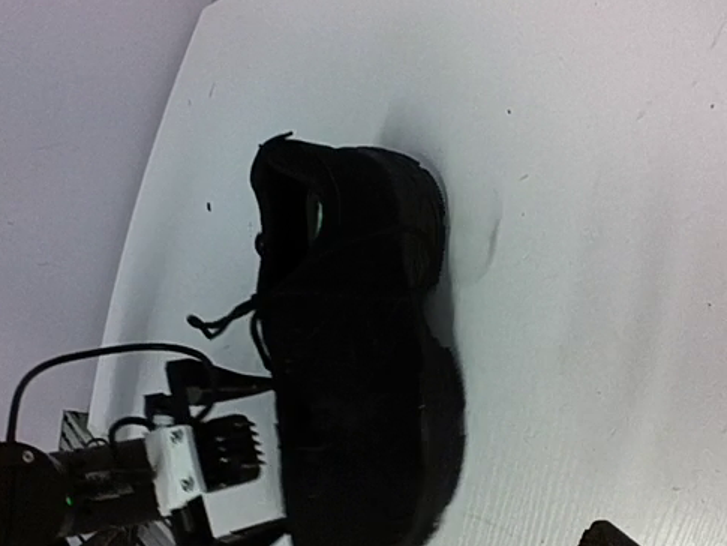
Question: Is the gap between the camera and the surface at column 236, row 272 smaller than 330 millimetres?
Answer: No

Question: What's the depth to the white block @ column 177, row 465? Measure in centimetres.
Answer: Roughly 23.0 centimetres

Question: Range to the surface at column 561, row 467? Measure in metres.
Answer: Roughly 0.246 metres

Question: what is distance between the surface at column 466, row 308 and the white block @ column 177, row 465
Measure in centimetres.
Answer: Roughly 18.8 centimetres

